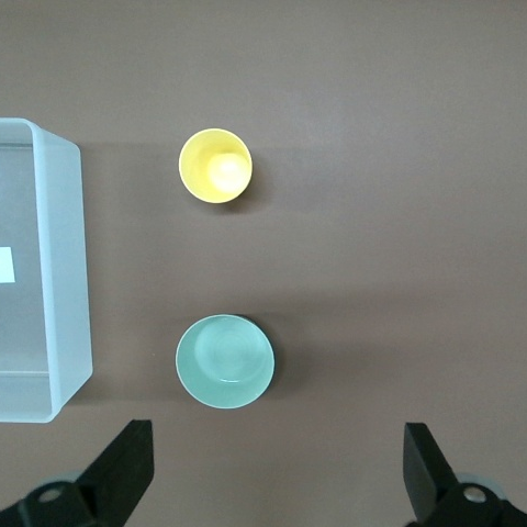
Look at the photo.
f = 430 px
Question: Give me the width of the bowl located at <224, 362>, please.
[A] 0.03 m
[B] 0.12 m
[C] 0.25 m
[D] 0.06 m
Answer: B

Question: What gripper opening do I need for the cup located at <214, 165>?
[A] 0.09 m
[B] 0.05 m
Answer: A

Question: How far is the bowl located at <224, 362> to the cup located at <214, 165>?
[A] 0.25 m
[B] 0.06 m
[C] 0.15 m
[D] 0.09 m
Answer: A

